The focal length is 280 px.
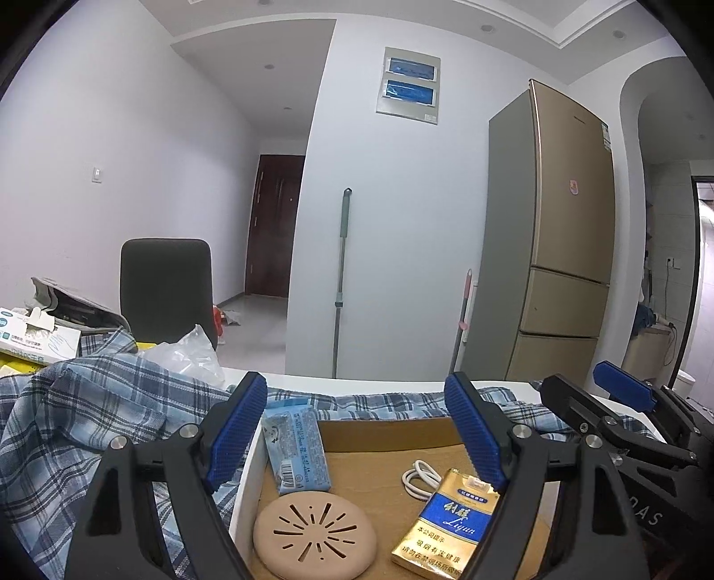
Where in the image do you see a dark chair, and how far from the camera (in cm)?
(168, 290), 75.9 cm

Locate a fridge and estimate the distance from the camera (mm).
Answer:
[567, 232], 794 mm

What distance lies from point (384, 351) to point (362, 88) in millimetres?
1401

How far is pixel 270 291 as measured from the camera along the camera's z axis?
394.4 cm

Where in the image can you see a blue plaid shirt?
(89, 424)

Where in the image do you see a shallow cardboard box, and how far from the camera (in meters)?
(379,435), 0.234 meters

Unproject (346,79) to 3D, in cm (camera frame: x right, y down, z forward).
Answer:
(-5.6, -117.1, 110.2)

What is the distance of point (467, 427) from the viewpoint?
0.287 feet

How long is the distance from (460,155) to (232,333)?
94.67 inches

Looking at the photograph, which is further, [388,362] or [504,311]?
[388,362]

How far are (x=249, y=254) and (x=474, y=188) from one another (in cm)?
341.3

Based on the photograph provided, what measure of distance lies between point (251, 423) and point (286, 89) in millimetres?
2980

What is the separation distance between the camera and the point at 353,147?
119.2cm

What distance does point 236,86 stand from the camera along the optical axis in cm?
189.4

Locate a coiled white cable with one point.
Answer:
[420, 480]

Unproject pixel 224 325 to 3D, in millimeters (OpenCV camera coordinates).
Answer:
(-1360, 256, 2595)

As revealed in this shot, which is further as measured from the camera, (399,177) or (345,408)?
(399,177)

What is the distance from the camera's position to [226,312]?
9.581 ft

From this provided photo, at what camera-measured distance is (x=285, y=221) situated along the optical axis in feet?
12.279

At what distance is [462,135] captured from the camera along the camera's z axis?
1.174m

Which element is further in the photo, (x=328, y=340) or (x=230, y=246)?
(x=230, y=246)

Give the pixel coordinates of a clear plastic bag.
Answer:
(188,355)

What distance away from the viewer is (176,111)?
1.438 meters
